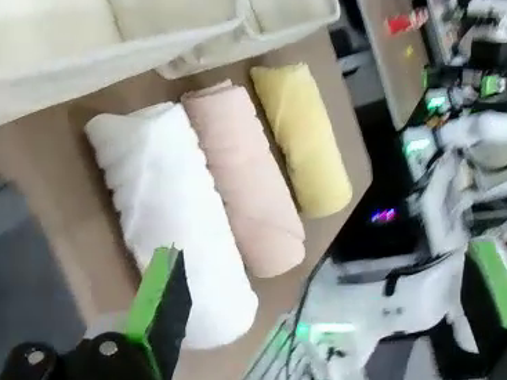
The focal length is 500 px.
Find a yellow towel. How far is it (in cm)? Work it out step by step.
Pixel: (286, 89)
Edges: (279, 67), (332, 212)
Size in the image = √((332 - 279)² + (212 - 67)²) = 154 px
Physical size ≈ 21.1 cm
Depth = focal length · physical size / size in the image = 500 · 21.1 / 154 = 68.5 cm
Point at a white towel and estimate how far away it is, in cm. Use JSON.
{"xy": [167, 199], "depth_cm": 37.1}
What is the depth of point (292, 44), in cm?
83.7
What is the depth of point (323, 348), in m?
0.899
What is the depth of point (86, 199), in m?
0.371
